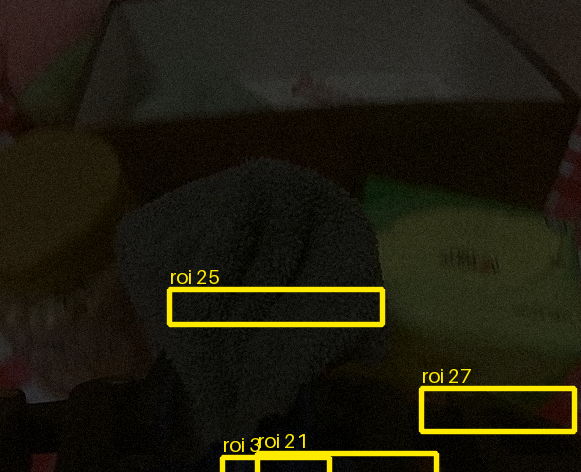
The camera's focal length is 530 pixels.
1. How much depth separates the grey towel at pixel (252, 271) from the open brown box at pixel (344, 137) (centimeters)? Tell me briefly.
Around 18.2 cm, I think.
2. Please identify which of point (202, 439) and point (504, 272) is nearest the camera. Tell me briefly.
Point (202, 439), by the look of it.
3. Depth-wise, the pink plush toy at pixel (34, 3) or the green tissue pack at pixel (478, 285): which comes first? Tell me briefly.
The nearer one is the green tissue pack.
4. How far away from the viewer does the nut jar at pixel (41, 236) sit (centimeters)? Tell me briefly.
20.0 cm.
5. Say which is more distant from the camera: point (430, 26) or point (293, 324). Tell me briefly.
Point (430, 26) is deeper.
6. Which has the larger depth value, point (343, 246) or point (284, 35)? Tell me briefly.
The more distant is point (284, 35).
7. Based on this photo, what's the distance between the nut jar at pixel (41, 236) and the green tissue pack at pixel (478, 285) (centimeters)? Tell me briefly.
It's about 20.2 cm.
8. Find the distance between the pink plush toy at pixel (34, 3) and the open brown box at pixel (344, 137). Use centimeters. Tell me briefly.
That's roughly 33.1 cm.
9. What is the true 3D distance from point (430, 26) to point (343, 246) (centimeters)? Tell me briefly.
I get 46.8 cm.
